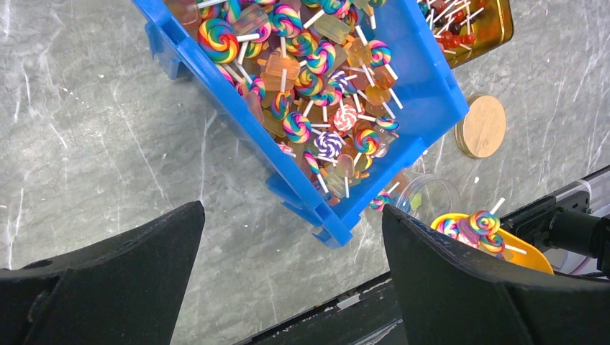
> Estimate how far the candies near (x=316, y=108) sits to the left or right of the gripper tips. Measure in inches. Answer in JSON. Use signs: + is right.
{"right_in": 0.6}
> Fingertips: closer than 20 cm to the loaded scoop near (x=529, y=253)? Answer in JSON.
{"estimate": false}
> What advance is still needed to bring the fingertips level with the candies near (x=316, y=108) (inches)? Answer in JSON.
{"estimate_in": 5.7}
